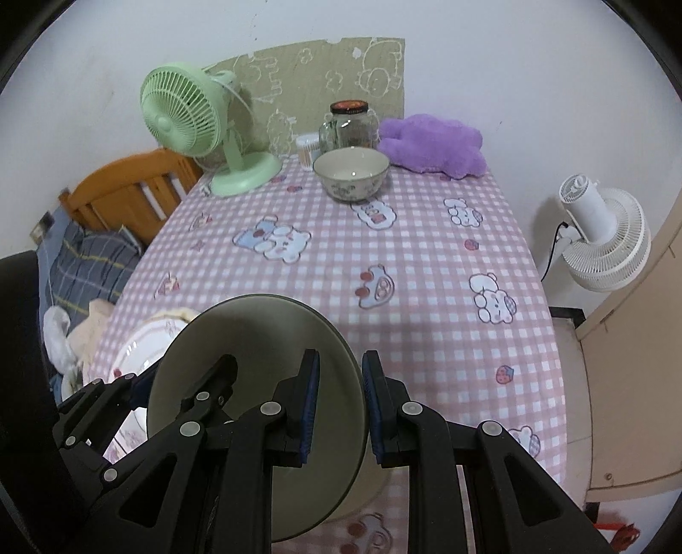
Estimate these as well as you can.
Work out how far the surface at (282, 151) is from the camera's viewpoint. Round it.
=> I'd say 0.57 m.
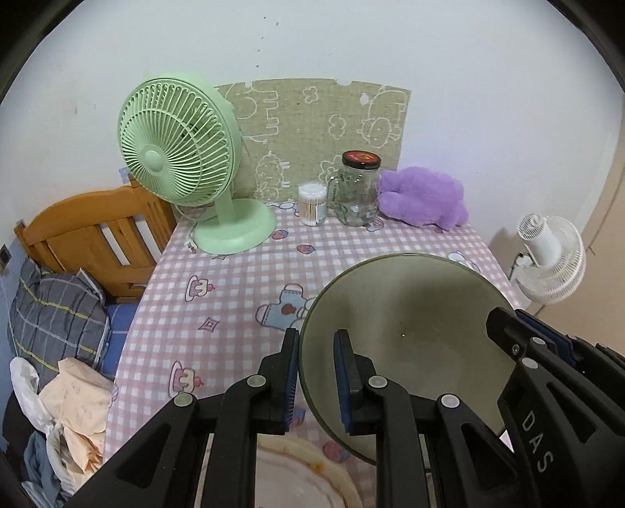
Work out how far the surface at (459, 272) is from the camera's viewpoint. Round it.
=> I'd say 0.13 m.
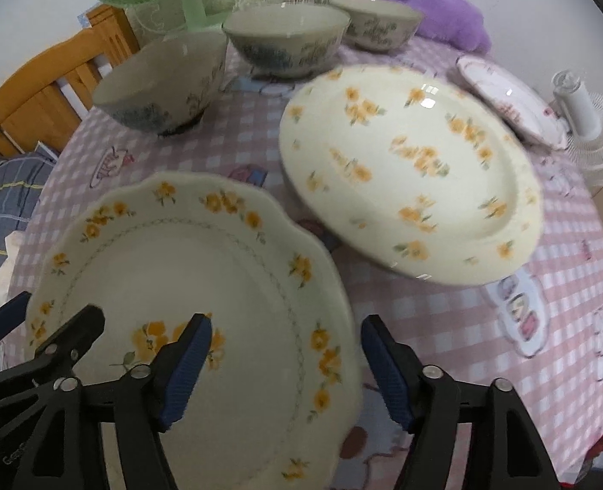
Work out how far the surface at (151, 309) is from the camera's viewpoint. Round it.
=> I'd say 0.14 m.
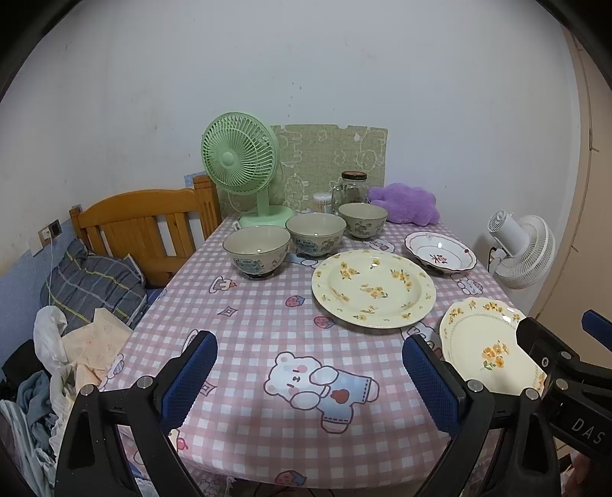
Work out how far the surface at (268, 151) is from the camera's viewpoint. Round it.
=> I'd say 0.47 m.
